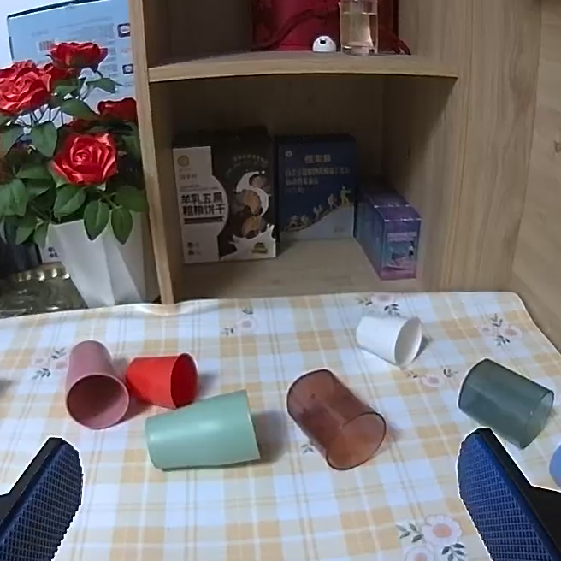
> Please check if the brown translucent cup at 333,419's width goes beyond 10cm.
no
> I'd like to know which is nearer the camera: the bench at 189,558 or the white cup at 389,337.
bench
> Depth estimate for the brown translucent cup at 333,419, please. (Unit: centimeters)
48.8
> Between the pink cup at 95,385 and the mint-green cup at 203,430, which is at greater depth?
pink cup
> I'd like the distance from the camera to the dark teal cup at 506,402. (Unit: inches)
19.9
